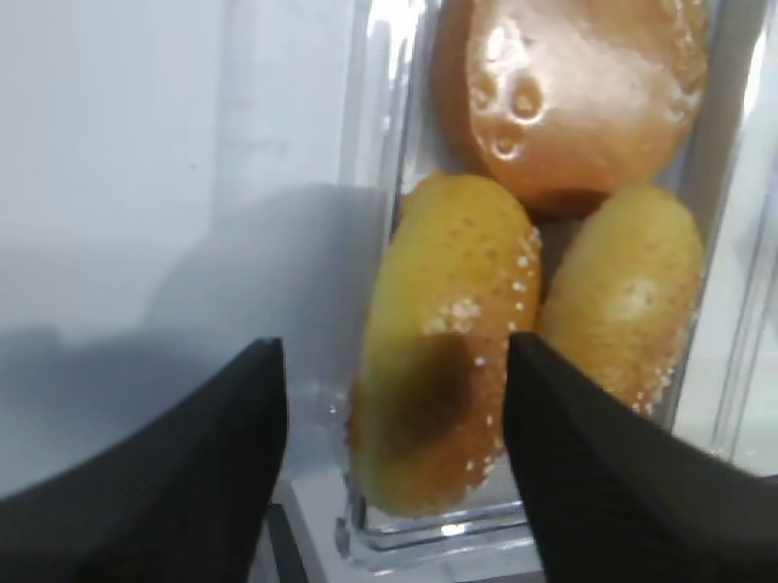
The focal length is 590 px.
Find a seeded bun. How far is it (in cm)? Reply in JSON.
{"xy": [457, 284], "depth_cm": 12.5}
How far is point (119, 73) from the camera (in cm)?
15.5
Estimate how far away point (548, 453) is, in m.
0.10
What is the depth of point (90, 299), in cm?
16.4
